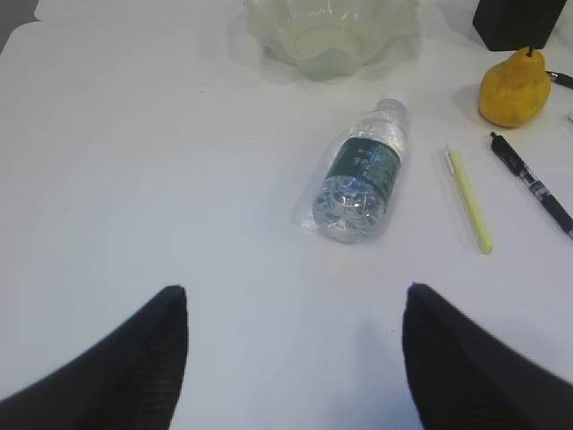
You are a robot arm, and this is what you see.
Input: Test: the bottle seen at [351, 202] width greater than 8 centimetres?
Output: no
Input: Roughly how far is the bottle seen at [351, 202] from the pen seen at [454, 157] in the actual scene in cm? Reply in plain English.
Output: Close to 15.2 centimetres.
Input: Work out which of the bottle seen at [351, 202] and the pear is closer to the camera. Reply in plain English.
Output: Looks like the bottle.
